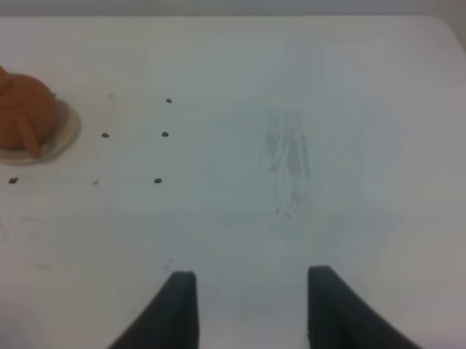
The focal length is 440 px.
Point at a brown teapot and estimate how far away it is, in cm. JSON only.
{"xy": [30, 115], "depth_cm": 47.0}
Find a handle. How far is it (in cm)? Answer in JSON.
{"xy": [33, 147], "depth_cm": 47.9}
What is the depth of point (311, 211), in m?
0.452
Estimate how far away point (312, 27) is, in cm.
68.1
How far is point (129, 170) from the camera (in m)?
0.486
